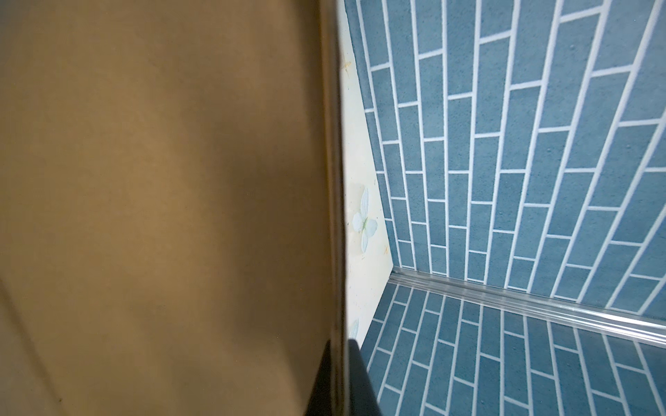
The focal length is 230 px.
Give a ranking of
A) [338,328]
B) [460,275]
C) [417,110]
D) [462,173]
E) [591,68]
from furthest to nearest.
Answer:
1. [460,275]
2. [462,173]
3. [417,110]
4. [591,68]
5. [338,328]

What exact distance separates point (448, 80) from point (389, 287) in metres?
0.499

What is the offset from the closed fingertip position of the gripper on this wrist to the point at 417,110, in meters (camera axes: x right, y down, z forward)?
(0.140, -0.228, 0.319)

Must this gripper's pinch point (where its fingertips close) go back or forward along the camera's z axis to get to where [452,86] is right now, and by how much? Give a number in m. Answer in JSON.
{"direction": "forward", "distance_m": 0.275}

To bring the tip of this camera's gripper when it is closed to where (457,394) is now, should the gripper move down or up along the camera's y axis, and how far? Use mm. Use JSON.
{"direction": "down", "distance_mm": 267}

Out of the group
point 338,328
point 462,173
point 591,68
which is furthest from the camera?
point 462,173

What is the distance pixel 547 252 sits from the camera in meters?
0.456

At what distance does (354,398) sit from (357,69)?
0.464 m

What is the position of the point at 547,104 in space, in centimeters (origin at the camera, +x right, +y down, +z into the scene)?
(29.3, -14.9, 32.9)

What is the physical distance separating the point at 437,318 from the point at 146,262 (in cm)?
61.5

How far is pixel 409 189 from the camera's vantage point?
516 millimetres

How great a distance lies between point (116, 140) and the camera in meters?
0.079

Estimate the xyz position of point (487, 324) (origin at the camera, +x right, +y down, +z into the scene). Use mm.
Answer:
(338, 226, 534)

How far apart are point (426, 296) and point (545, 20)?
0.541m

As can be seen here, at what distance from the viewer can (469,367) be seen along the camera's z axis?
48.0cm

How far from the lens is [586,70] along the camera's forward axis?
0.294m

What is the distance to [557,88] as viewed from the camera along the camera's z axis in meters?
0.315

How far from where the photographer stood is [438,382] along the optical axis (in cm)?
47.4

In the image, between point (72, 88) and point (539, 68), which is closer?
point (72, 88)

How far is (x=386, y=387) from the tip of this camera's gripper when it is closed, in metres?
0.496

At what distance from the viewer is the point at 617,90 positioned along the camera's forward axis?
29.1cm

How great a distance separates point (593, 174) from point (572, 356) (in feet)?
1.099

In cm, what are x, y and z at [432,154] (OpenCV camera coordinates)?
(17.9, -11.2, 44.7)

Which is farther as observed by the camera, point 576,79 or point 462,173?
point 462,173

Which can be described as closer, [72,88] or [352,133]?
[72,88]

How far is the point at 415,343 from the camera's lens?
1.778ft

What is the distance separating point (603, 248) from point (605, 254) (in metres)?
0.015
